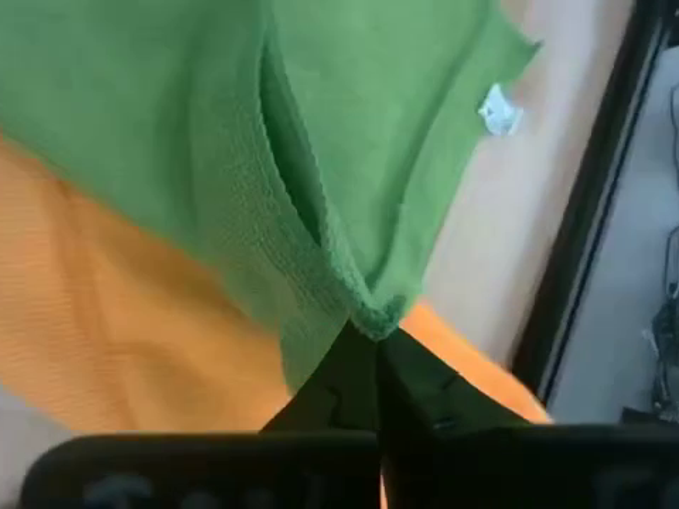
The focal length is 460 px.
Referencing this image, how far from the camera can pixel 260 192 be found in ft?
0.372

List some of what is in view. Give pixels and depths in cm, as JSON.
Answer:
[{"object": "orange towel", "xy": [51, 296], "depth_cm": 13.0}, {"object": "green towel", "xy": [348, 156], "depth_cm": 17.7}]

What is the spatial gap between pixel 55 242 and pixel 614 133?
0.323 m

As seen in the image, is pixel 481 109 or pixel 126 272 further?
pixel 481 109

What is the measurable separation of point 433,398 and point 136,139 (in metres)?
0.108

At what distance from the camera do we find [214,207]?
0.424 ft

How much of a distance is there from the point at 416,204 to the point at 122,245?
0.119 m

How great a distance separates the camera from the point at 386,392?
83mm

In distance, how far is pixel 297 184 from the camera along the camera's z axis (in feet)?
0.369

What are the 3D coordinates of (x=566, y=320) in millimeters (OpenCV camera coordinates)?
(134, 39, 277)

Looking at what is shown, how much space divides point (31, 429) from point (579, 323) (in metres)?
0.283

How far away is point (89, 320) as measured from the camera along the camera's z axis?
136 millimetres

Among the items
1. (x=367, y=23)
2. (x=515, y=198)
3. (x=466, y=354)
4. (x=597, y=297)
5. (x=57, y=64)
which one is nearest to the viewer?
(x=57, y=64)

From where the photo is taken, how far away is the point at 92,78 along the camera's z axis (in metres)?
0.122

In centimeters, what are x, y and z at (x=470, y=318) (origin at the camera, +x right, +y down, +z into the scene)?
(7.0, 3.5, 25.0)

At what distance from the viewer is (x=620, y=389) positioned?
219.4 centimetres

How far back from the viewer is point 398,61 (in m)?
0.201

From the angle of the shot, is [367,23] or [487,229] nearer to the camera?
[367,23]
